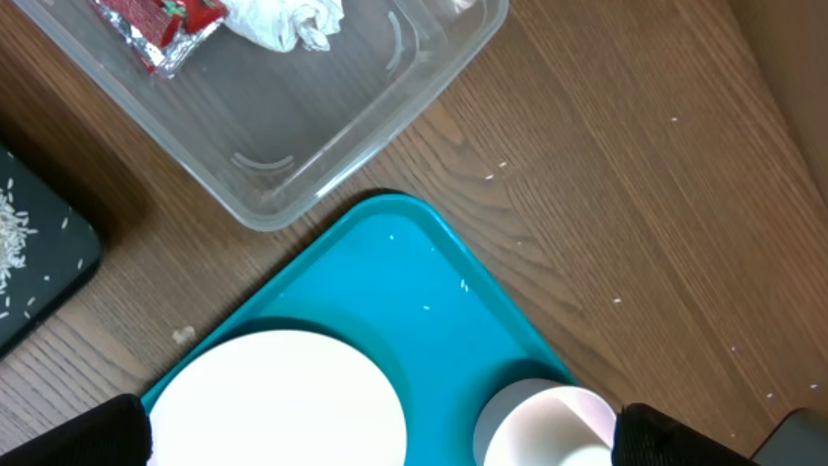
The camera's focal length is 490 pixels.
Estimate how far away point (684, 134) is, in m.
0.412
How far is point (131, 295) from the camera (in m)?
0.324
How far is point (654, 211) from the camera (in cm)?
41.7
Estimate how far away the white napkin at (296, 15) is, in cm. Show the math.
True size ≈ 6.5 cm
Edges: (230, 15), (343, 15)
Apparent size = 343 − 230 = 113 px
Distance = focal length × true size / apparent size = 490 × 6.5 / 113 = 28.2 cm
